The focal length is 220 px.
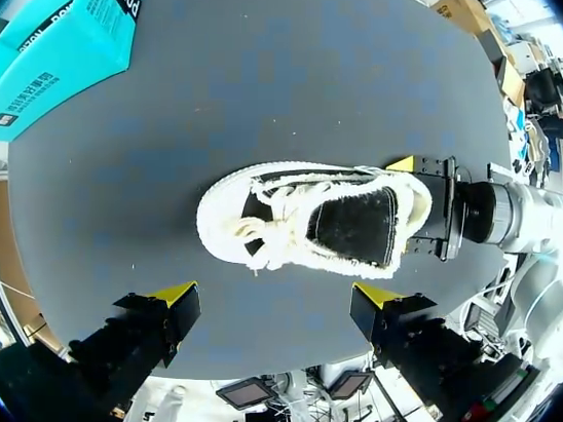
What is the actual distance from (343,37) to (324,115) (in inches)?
5.23

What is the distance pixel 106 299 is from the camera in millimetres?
222

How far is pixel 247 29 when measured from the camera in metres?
0.20

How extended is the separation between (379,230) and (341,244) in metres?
0.03

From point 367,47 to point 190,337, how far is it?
480 millimetres

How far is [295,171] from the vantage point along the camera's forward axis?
20.3 cm

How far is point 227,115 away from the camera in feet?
0.71

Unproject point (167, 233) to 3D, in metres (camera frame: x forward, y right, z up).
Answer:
(0.225, -0.130, -0.026)

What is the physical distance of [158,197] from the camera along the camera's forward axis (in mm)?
217

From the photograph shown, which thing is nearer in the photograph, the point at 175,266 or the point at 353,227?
the point at 353,227

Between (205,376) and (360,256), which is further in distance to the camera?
(205,376)

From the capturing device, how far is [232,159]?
0.734 feet

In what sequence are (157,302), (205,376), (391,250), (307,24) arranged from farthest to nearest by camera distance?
(205,376) > (307,24) > (391,250) > (157,302)

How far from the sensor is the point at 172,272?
0.763ft

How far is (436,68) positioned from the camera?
0.24 metres

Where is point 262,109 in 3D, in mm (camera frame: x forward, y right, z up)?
(220, -20, 112)

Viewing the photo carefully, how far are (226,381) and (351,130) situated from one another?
1120 mm

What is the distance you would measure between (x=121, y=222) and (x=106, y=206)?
31 millimetres

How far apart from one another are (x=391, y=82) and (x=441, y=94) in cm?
11.7

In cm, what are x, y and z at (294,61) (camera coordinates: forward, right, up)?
(21.5, 1.6, 18.0)

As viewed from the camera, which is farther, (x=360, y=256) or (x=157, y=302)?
(x=360, y=256)

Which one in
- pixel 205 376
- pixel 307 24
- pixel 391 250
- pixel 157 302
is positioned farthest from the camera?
pixel 205 376

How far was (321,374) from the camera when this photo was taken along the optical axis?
3.049ft
